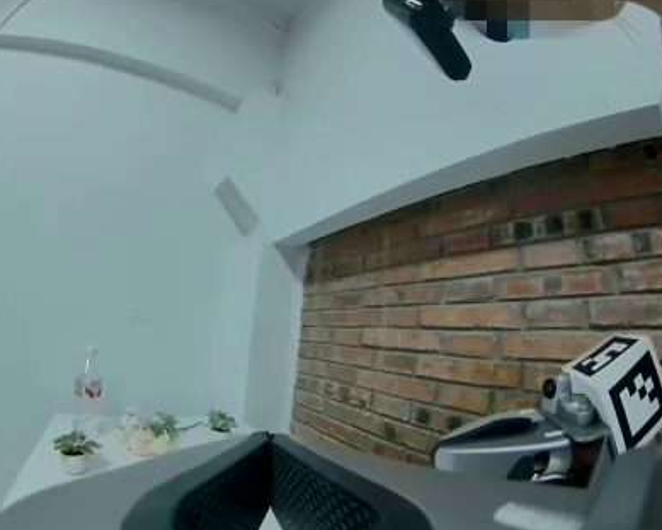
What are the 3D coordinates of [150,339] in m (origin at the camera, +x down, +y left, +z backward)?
(0.240, 0.601, -0.695)

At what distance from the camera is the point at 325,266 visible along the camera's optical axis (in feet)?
3.11

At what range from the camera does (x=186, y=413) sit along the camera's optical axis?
28.03 inches

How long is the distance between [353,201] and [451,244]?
267mm

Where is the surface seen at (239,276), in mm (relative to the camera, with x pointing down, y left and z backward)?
(40, 357, -961)

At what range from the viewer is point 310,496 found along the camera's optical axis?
0.07 meters

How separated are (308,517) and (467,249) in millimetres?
639

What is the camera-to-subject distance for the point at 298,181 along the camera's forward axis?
919 mm

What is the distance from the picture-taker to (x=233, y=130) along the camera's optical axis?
1.07 metres

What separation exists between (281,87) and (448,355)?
57.51 inches

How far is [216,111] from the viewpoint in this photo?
106.4cm

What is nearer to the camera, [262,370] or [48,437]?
[48,437]

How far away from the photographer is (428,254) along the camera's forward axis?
673 millimetres

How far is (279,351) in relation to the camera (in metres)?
0.89

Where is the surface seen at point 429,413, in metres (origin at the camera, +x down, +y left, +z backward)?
(0.330, -0.245, -0.538)

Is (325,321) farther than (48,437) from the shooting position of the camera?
Yes

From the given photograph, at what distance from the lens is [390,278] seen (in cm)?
73.5

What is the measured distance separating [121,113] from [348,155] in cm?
89.6

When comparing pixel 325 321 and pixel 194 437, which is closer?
pixel 194 437

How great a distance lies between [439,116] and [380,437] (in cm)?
78.4

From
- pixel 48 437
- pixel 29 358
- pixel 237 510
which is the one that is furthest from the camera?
pixel 29 358

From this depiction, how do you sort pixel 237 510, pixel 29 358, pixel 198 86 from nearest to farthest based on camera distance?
pixel 237 510
pixel 29 358
pixel 198 86

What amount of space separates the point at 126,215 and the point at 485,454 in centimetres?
104.7
